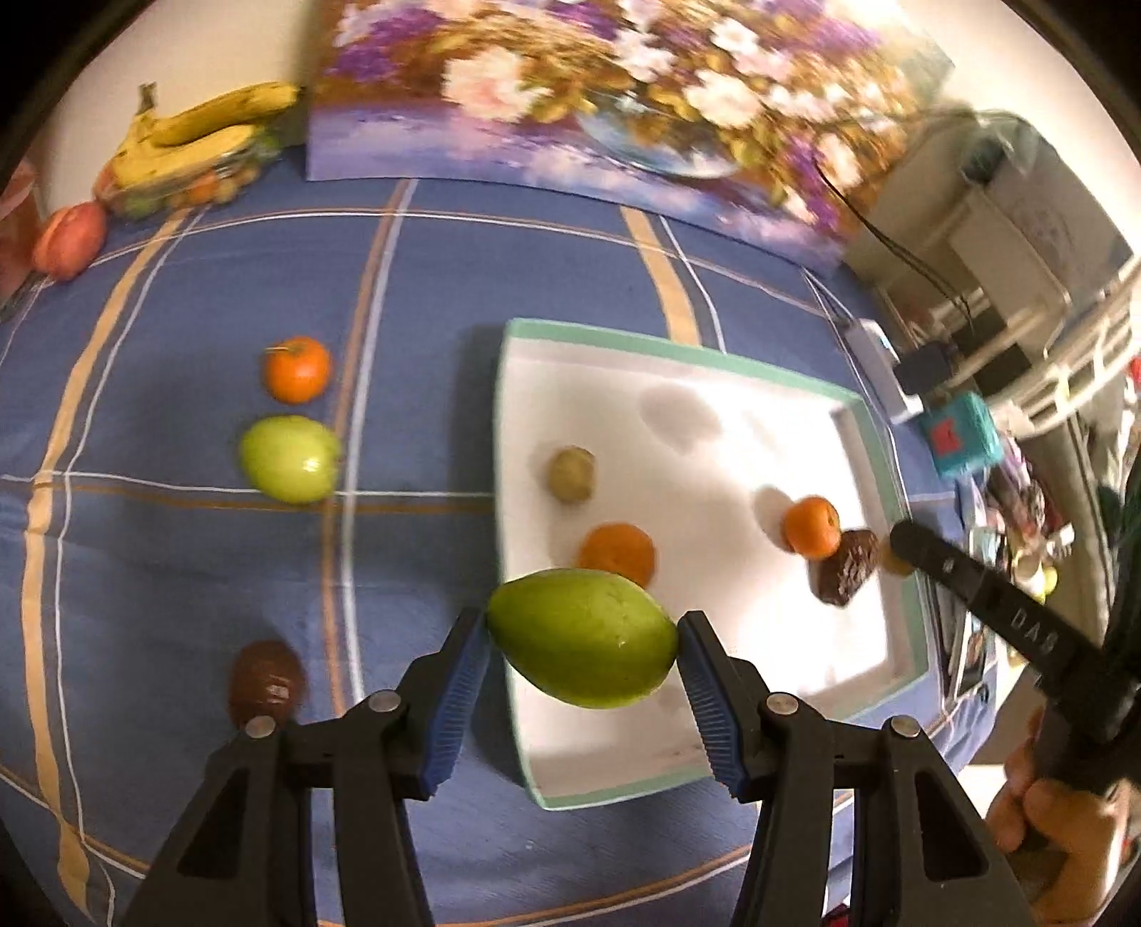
In the photo, compared with the white tray near column 703, row 442, is the green mango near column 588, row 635 down or up?
=> Down.
When the green mango is moved to the green apple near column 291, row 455, does it go right or left in the photo?
=> Left.
which direction does the white tray near column 703, row 442 need to be dragged to reach the green apple, right or left?
=> Left.
